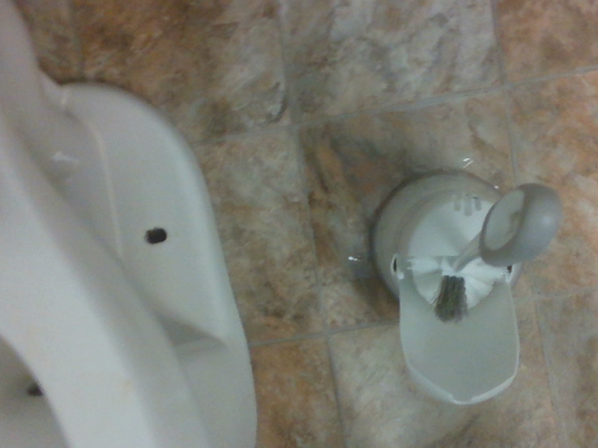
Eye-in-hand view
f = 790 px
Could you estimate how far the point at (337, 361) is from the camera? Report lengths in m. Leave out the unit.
0.747

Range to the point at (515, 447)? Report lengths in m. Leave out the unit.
0.731

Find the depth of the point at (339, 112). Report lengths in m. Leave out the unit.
0.745

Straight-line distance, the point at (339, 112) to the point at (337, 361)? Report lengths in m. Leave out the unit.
0.237

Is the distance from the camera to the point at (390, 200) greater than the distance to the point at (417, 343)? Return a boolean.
True

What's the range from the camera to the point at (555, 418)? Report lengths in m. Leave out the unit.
0.726

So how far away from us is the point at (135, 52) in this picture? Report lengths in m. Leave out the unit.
0.766

